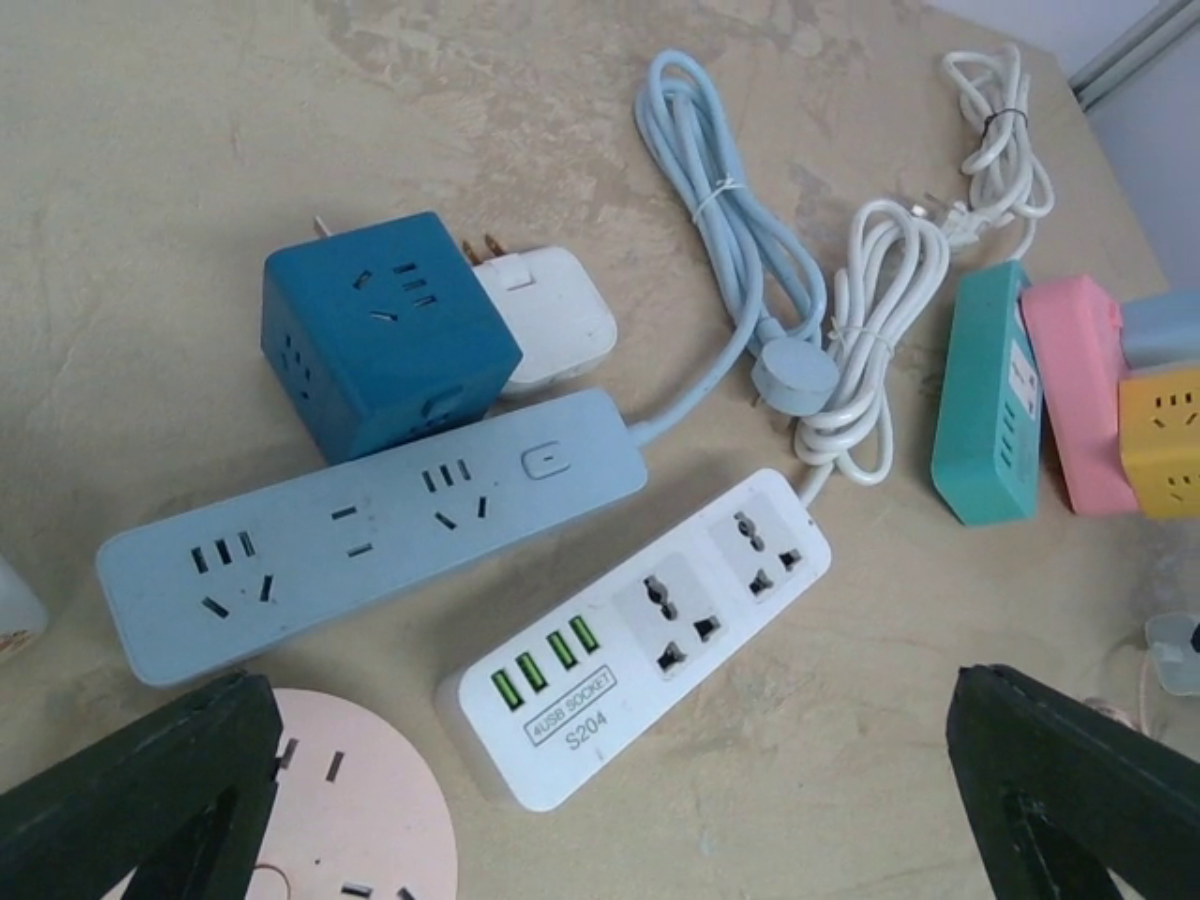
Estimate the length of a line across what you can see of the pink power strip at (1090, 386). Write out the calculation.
Real size ≈ 13.1 cm
Edge pixels: (1063, 280), (1122, 511)
Size in the image = sqrt((1122 - 1063)^2 + (511 - 280)^2) = 238 px
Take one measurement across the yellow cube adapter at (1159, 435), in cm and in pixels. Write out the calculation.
Real size ≈ 7.7 cm
Edge pixels: (1159, 374), (1159, 516)
Size in the image = 516 - 374 = 142 px
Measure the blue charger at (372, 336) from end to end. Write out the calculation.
Real size ≈ 7.8 cm
Edge pixels: (274, 367), (490, 300)
Size in the image = sqrt((490 - 274)^2 + (367 - 300)^2) = 226 px
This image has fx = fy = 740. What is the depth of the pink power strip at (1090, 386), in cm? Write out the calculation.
Depth = focal length * real size / size in the image = 740 * 13.1 / 238 = 40.7 cm
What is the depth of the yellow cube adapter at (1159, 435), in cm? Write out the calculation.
Depth = focal length * real size / size in the image = 740 * 7.7 / 142 = 40.1 cm
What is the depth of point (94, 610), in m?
0.211
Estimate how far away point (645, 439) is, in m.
0.297
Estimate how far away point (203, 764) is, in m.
0.079
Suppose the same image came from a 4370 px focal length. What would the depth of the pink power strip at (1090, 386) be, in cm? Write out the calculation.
Depth = focal length * real size / size in the image = 4370 * 13.1 / 238 = 240.5 cm
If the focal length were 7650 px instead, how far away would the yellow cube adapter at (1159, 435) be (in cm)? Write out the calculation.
Depth = focal length * real size / size in the image = 7650 * 7.7 / 142 = 414.8 cm
